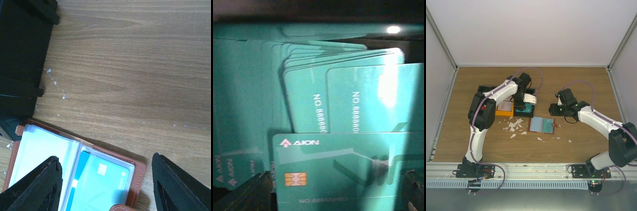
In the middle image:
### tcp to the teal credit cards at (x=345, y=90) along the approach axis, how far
15mm

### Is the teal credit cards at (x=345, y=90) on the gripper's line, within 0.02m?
no

